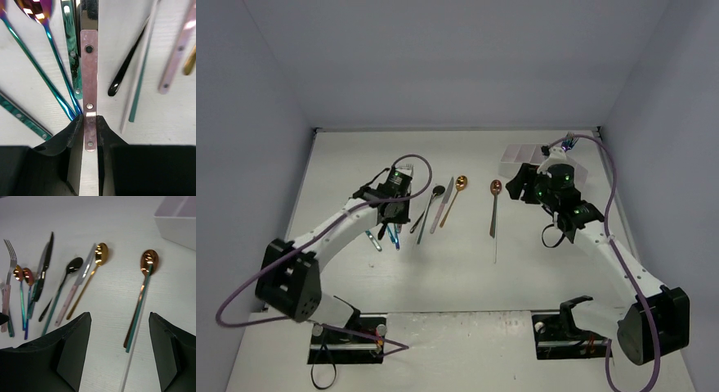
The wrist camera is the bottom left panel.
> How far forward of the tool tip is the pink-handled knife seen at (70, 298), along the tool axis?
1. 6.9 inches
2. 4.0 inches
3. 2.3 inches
1
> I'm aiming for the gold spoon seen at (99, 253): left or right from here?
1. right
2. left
2
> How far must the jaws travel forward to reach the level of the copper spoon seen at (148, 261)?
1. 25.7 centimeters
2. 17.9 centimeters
2
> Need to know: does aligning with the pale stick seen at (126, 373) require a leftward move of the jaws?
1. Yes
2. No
2
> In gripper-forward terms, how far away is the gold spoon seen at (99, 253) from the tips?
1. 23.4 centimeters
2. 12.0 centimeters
1
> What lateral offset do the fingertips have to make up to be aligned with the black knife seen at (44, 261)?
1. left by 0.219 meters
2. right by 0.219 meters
1
